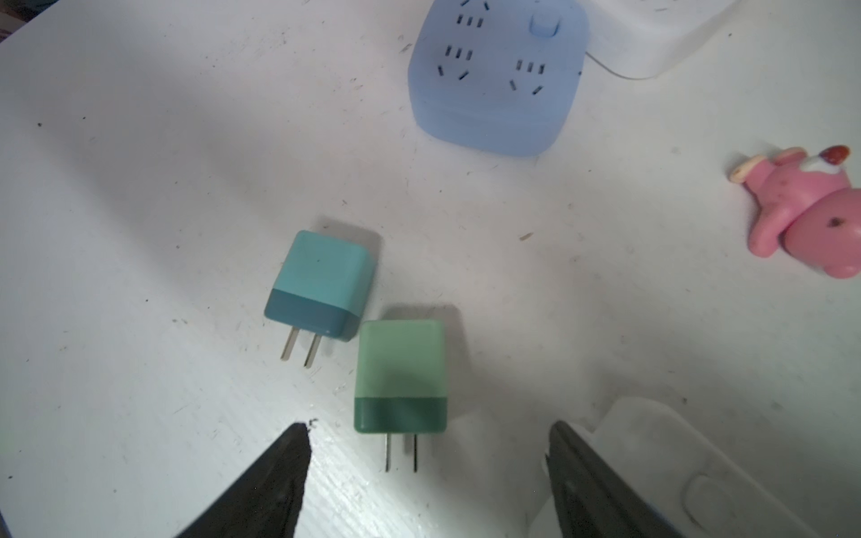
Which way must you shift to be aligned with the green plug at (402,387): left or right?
Left
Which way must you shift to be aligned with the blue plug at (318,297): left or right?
Left
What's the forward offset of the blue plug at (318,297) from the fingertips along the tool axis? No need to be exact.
Approximately 6 centimetres
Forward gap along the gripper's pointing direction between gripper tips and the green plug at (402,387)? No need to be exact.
Approximately 3 centimetres
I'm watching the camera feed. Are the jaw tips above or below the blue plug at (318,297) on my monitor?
Below
